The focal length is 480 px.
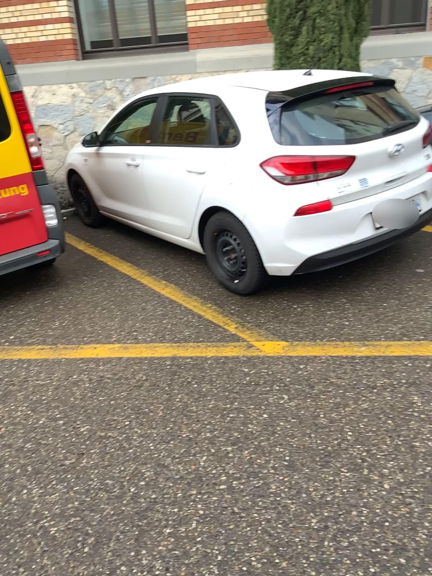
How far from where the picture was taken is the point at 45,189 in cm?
367

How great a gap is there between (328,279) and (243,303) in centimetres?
70

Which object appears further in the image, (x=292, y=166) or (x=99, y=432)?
(x=292, y=166)

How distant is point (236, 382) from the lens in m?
2.54

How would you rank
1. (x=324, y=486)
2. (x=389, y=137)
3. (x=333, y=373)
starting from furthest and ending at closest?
(x=389, y=137), (x=333, y=373), (x=324, y=486)

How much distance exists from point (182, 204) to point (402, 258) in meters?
1.78

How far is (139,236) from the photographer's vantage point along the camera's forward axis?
4.90 metres

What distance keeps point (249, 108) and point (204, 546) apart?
8.30 ft

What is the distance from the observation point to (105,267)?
13.9ft

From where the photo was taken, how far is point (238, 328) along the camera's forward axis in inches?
120

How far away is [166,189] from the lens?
378cm

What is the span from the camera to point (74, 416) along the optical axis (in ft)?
7.86

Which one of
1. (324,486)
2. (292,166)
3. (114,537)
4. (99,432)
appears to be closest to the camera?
(114,537)

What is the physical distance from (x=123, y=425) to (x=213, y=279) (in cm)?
165

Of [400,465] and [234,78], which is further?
[234,78]

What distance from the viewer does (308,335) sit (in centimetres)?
290

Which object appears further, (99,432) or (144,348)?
(144,348)

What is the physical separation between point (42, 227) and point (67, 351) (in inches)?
46.3

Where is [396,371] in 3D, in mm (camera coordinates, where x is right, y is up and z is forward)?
(938, -464, 2477)

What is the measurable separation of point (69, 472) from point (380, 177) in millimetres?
2494

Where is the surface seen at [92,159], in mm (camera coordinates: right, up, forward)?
(-1216, 1208, 4734)

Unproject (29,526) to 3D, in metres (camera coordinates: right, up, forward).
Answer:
(-0.71, -0.93, 1.82)

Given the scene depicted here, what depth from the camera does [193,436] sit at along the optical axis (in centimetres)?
219
